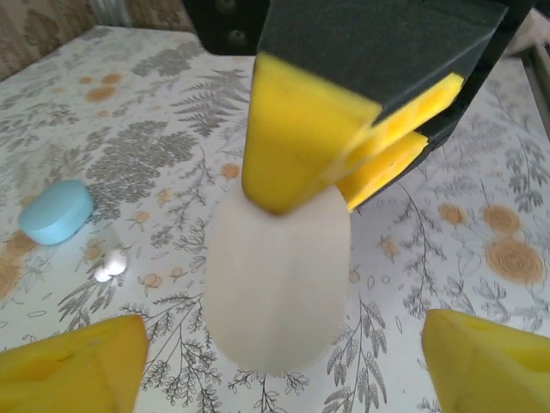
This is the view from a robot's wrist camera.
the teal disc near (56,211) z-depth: 271 mm
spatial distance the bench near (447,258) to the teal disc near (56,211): 312 mm
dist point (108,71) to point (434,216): 481 mm
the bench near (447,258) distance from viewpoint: 252 mm
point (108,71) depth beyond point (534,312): 268 mm
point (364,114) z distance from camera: 74 mm
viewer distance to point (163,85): 453 mm
